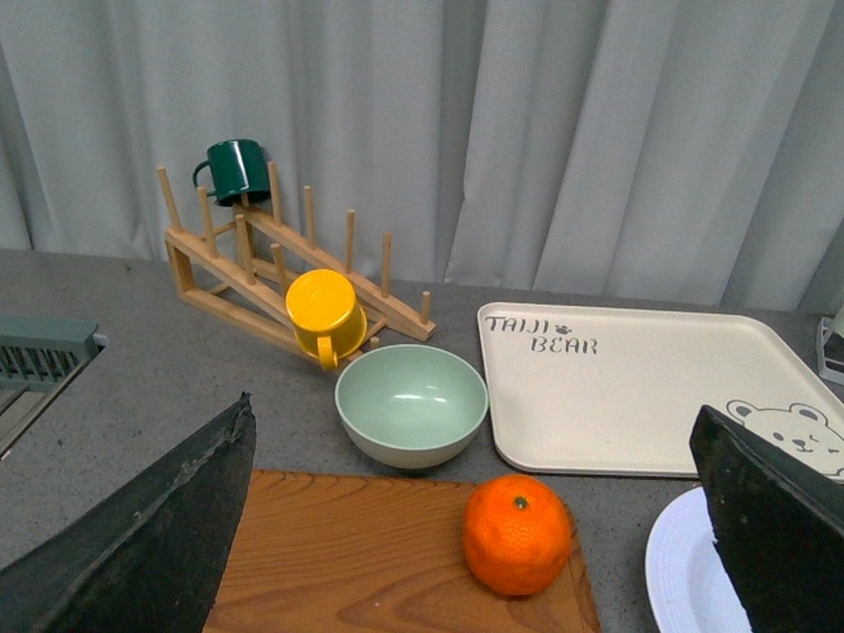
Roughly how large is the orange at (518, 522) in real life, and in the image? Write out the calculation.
Real size ≈ 7.8 cm
Opposite edges: (518, 475), (518, 598)
Apparent size = 598 − 475 = 123 px
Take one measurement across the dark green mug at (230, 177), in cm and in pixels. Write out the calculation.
Real size ≈ 7.7 cm
Opposite edges: (226, 142), (234, 204)
Apparent size = √((234 − 226)² + (204 − 142)²) = 63 px
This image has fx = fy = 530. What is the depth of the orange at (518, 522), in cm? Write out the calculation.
Distance from the camera = focal length × real size ÷ apparent size = 530 × 7.8 ÷ 123 = 33.6 cm
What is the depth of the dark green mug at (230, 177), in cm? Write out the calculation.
Distance from the camera = focal length × real size ÷ apparent size = 530 × 7.7 ÷ 63 = 64.8 cm
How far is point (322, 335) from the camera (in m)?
0.491
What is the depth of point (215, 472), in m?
0.082
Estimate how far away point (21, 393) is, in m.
0.596
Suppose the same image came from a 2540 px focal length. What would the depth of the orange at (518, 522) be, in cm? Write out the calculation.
Distance from the camera = focal length × real size ÷ apparent size = 2540 × 7.8 ÷ 123 = 161.1 cm
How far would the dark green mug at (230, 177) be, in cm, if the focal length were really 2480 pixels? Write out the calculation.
Distance from the camera = focal length × real size ÷ apparent size = 2480 × 7.7 ÷ 63 = 303.1 cm
